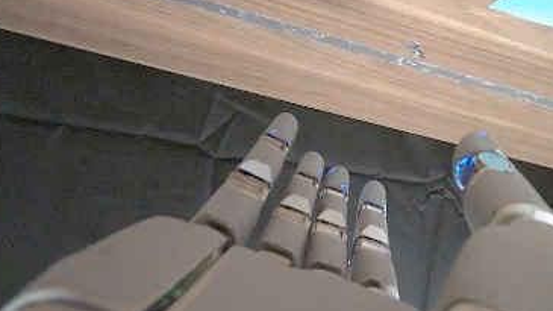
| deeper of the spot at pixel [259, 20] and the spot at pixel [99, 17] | the spot at pixel [99, 17] |
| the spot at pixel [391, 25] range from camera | 25.1 cm |
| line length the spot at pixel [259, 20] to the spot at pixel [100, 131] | 38.7 cm |
